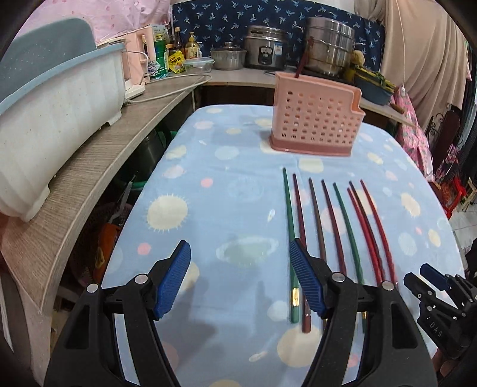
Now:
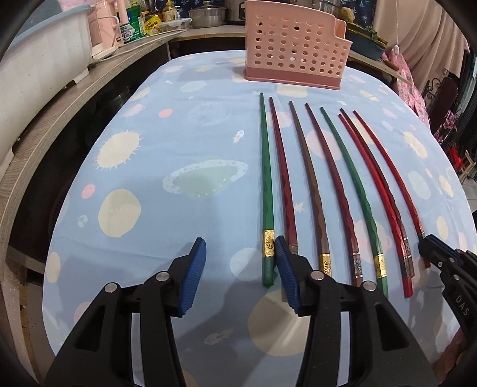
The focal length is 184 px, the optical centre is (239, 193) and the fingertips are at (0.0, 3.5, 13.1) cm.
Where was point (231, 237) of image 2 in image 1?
[268, 295]
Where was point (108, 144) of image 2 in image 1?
[156, 206]
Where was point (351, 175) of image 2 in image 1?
[351, 246]
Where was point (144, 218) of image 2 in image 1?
[202, 280]
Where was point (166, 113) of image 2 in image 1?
[207, 183]
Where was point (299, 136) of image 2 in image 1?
[315, 214]
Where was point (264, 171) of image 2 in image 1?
[291, 245]
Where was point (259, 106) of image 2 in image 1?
[284, 183]
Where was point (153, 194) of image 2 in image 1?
[208, 262]
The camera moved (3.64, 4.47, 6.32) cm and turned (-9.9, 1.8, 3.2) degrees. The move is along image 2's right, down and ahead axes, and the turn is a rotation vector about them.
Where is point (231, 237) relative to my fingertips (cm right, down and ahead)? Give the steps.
Same point in image 1: (268, 295)
Lens distortion: too large to triangulate
Depth ≈ 13.0 cm
Right of the camera = (x - centre x) * depth / focal length = (231 - 239) * 13.0 / 184 = -0.6 cm
Down from the camera = (y - centre y) * depth / focal length = (237 - 193) * 13.0 / 184 = 3.1 cm
Offset = (right, down, depth) - fingertips = (-0.6, 3.1, 13.0) - (0.0, 3.5, 13.1) = (-0.6, -0.4, -0.1) cm
Between the fingers? yes
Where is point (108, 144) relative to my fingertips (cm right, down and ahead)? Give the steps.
Same point in image 1: (156, 206)
Lens distortion: too large to triangulate
Depth ≈ 18.7 cm
Right of the camera ≈ -16.8 cm
Down from the camera ≈ -6.2 cm
Offset = (right, down, depth) - fingertips = (-16.8, -6.2, 18.7) - (0.0, 3.5, 13.1) = (-16.8, -9.7, 5.6) cm
Between the fingers? no
